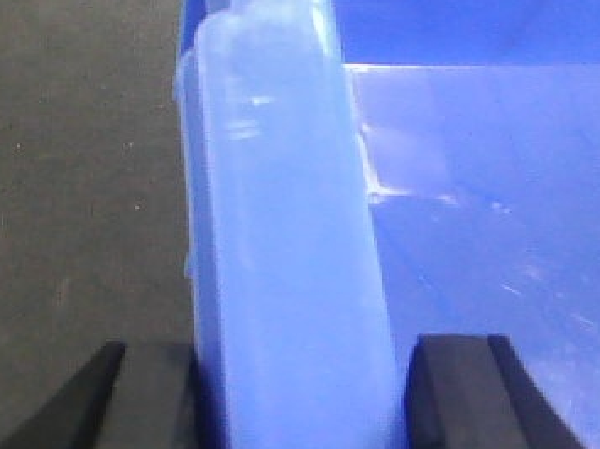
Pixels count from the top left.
Checking the spot at 306,75 against the blue bin at 580,254, the one with less depth is the spot at 306,75.
distance from the blue bin at 580,254 to the spot at 14,394 is roughly 28.4 cm
A straight line from the spot at 220,218 to the spot at 301,27 would be 2.8 cm long.
A straight line from the spot at 443,178 to the spot at 156,201 would be 21.7 cm long.
Comparing how far the spot at 14,394 and the spot at 220,218 are from the camera, the nearer is the spot at 220,218.
From the viewpoint of this photo, the spot at 301,27 is 10.7 cm away.
The camera's distance to the spot at 139,218 comes out to 48.6 cm.
